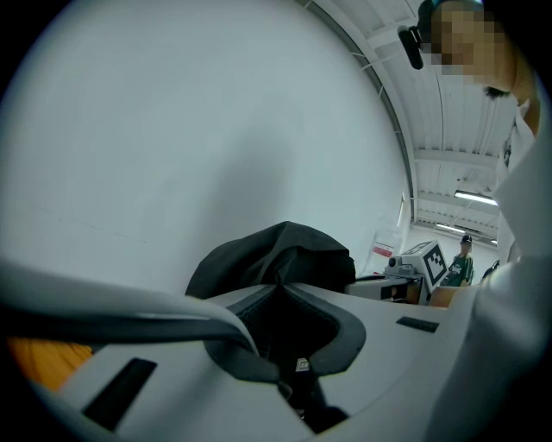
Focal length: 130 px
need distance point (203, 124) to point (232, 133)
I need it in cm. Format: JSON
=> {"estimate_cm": 9}
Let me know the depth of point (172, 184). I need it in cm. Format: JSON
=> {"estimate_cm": 28}
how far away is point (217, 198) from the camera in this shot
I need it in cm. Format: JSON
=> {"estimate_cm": 35}
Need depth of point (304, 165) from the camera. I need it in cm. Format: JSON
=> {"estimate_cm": 50}
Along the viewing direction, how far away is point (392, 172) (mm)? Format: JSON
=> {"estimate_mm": 1172}
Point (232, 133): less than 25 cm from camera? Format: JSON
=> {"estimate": false}
